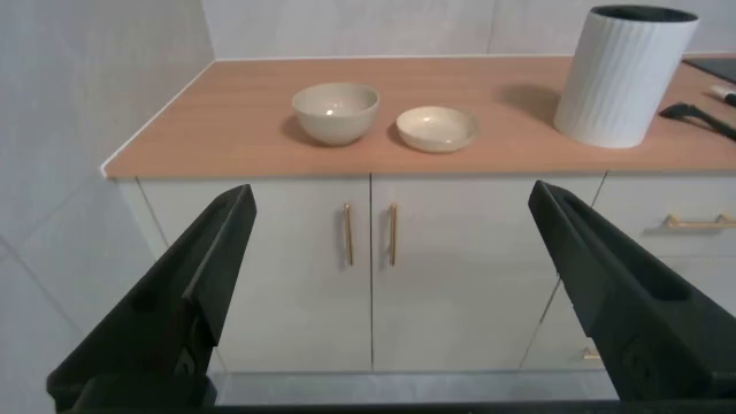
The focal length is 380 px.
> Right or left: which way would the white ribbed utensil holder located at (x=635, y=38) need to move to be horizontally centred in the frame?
Left.
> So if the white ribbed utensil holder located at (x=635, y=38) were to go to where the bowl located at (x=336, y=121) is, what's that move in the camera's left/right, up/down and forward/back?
42.1 centimetres left, 10.7 centimetres down and 4.2 centimetres forward.
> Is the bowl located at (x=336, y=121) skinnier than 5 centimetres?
No.
